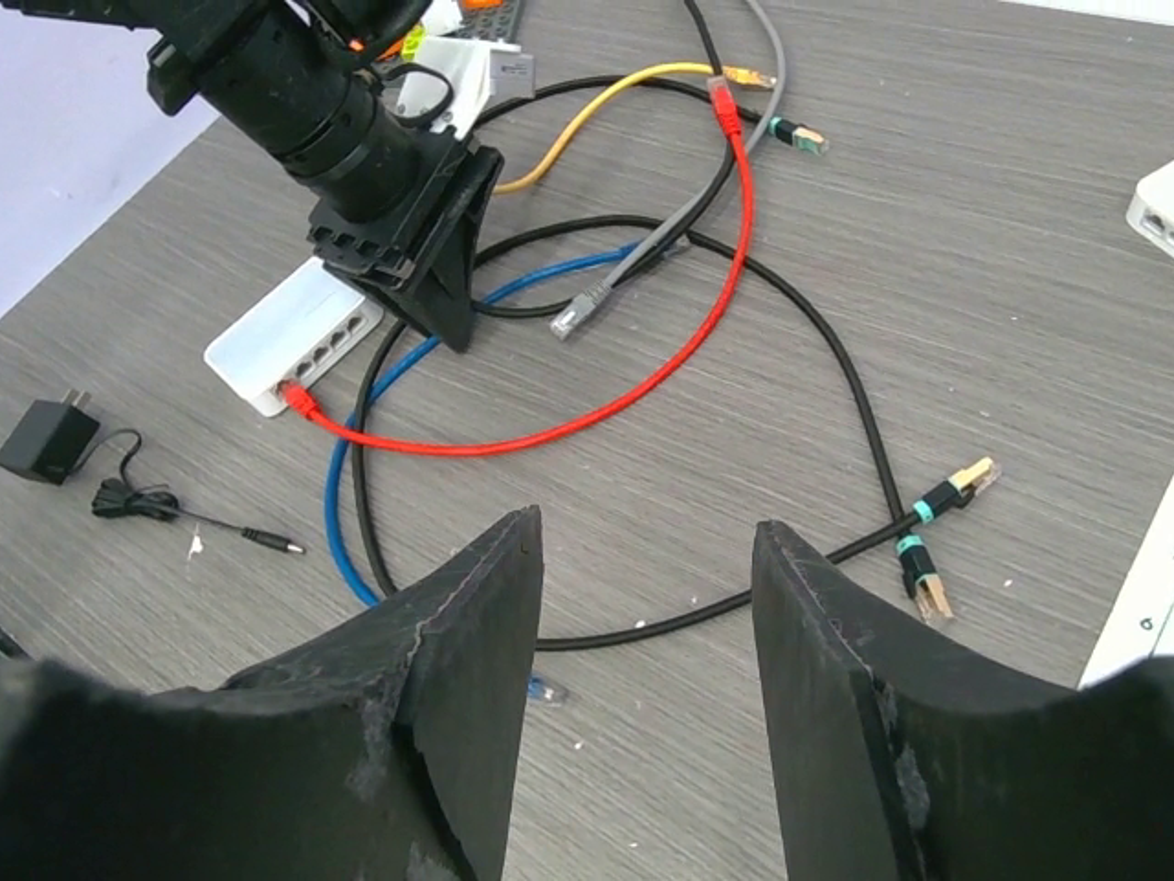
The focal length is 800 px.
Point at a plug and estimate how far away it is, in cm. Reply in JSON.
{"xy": [52, 435], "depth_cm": 50.5}
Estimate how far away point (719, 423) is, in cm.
43.8
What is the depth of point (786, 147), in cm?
53.4
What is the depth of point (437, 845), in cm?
8.2
